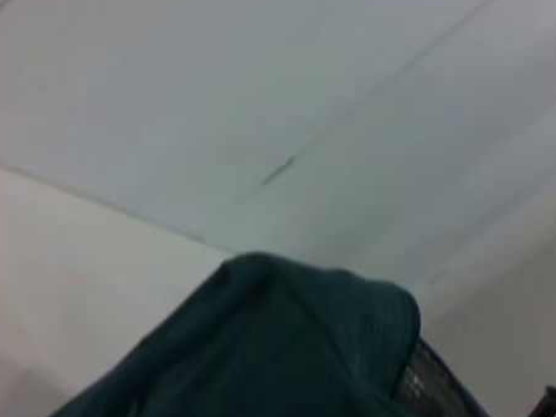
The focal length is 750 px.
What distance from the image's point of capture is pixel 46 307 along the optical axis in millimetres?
500

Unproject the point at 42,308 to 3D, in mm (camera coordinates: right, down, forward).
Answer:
(-153, 65, 494)

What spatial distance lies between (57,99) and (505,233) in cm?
113.1

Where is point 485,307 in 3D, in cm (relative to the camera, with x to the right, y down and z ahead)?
(49.7, 23.7, 181.0)

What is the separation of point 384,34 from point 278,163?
0.562 ft

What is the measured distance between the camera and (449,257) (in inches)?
55.93

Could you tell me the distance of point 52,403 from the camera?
436mm

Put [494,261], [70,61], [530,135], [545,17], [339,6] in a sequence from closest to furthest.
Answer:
1. [70,61]
2. [339,6]
3. [545,17]
4. [530,135]
5. [494,261]

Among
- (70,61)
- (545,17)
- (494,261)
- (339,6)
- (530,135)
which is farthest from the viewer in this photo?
(494,261)

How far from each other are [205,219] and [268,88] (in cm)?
18.8

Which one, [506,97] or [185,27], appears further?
[506,97]

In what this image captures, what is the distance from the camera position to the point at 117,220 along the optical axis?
0.686 meters

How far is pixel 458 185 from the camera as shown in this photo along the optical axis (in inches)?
44.05

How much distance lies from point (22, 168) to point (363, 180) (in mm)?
455

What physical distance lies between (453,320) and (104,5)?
4.889 ft

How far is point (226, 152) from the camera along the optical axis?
71.2cm

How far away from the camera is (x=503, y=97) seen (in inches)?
37.19

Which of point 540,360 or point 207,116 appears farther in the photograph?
point 540,360

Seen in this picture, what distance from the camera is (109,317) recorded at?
1.841 ft

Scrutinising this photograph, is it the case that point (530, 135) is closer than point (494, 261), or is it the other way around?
point (530, 135)

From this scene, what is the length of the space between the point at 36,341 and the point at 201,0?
0.845 feet

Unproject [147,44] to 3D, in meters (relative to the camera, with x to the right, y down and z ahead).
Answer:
(-0.093, -0.117, 0.544)

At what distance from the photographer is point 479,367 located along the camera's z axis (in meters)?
1.790
